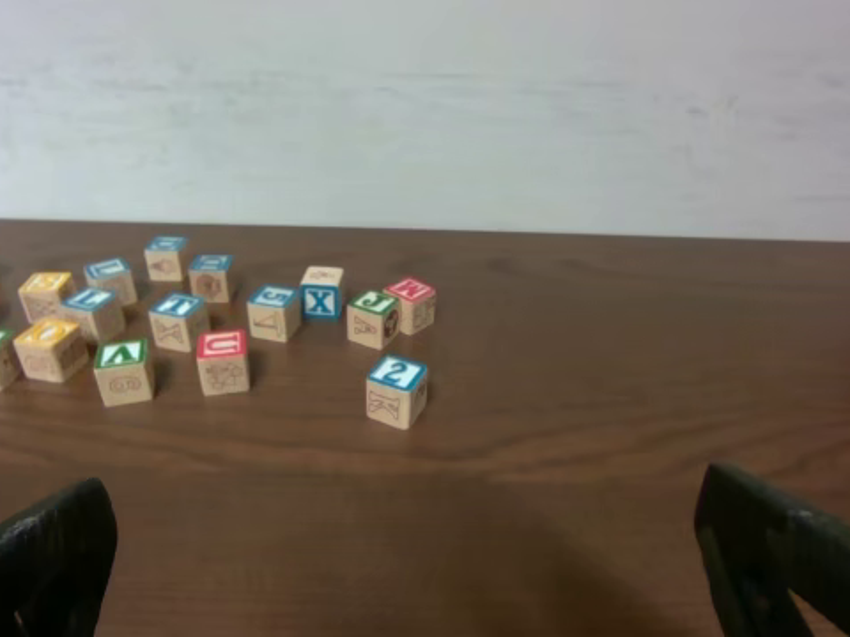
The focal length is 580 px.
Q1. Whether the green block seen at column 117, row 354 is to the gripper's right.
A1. no

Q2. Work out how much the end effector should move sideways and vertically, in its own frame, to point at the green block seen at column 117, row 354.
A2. 0.175 meters left, 0.101 meters down

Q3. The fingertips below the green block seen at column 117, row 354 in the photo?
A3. yes

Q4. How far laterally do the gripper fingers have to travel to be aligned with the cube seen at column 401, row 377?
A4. 0.004 meters right

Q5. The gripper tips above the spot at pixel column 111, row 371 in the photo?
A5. no

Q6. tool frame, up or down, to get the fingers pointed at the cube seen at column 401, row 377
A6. down

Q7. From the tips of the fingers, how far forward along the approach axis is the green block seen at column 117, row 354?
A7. 0.246 meters

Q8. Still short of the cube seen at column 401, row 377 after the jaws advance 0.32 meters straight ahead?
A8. no

